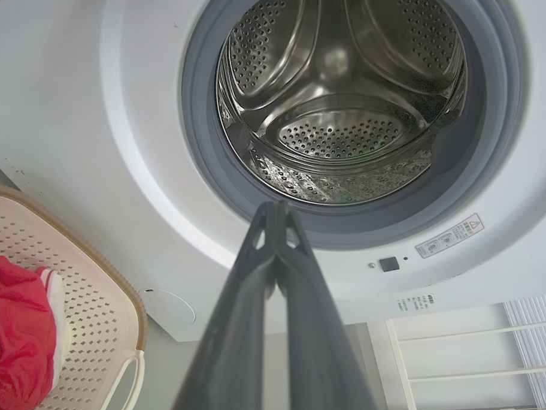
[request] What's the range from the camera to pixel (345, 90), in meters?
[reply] 0.653 m or so.
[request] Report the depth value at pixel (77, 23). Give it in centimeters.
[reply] It's about 27.7 cm away.
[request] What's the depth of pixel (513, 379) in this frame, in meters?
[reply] Close to 1.717 m.
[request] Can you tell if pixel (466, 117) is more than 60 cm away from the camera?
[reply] No.
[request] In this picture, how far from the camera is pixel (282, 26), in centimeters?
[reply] 60.2 cm, roughly.
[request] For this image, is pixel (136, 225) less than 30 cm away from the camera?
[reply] No.
